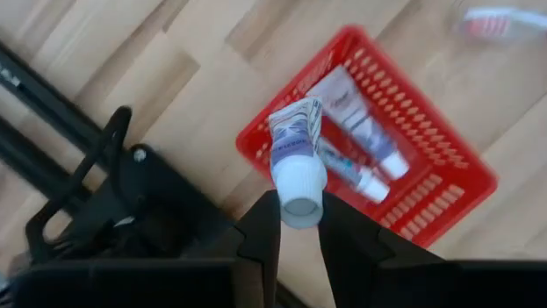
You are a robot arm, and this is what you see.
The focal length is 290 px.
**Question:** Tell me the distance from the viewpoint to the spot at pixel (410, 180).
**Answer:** 9.7 inches

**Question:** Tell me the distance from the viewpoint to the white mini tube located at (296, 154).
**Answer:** 4.4 inches

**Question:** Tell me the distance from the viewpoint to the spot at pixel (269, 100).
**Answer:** 9.6 inches

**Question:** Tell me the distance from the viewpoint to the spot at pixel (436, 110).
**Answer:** 9.6 inches

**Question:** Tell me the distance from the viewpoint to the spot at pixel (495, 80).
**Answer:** 9.4 inches

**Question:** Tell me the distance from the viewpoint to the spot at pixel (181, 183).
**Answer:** 9.1 inches

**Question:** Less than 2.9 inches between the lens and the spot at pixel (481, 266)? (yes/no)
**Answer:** yes

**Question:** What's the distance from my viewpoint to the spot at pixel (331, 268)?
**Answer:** 3.4 inches

